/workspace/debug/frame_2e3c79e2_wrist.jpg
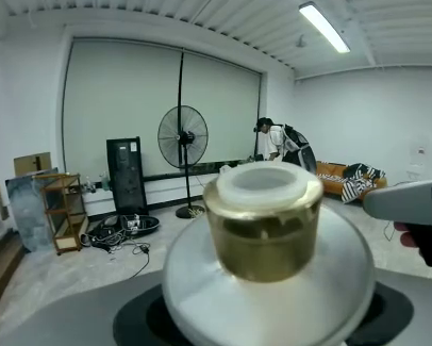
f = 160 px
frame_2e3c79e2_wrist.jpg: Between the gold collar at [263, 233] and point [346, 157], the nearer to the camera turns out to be the gold collar at [263, 233].
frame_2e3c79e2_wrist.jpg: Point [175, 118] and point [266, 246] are 2.23 meters apart.
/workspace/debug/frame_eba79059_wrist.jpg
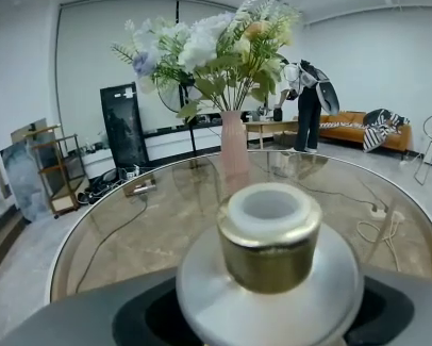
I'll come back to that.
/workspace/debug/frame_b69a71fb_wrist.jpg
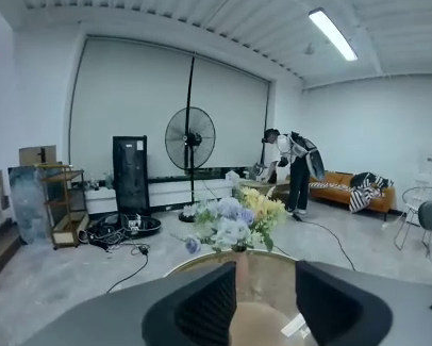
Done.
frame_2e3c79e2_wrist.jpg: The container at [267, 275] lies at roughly 0.06 meters from the camera.
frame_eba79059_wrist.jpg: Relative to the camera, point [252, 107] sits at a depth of 2.91 meters.
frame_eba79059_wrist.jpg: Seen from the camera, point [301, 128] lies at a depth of 1.78 meters.
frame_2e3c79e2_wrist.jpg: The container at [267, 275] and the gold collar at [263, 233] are 0.02 meters apart.
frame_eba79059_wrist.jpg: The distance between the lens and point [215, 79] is 0.26 meters.
